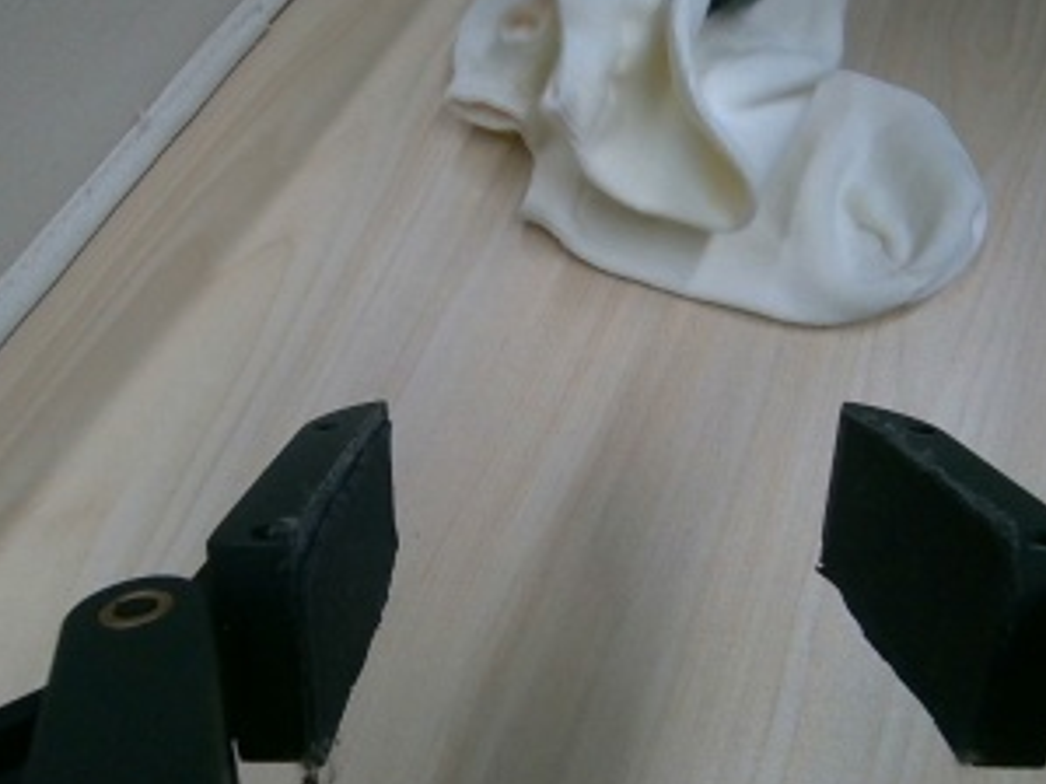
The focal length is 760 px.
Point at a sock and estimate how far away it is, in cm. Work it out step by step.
Location: (781, 180)
Opposite edges: (533, 155), (967, 155)
Span in the image = 967 - 533 = 434 px
True span ~ 11.9 cm
Distance = focal length * true span / span in the image = 760 * 11.9 / 434 = 20.8 cm
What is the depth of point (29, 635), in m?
0.16
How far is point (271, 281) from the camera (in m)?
0.20
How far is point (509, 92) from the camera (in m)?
0.21
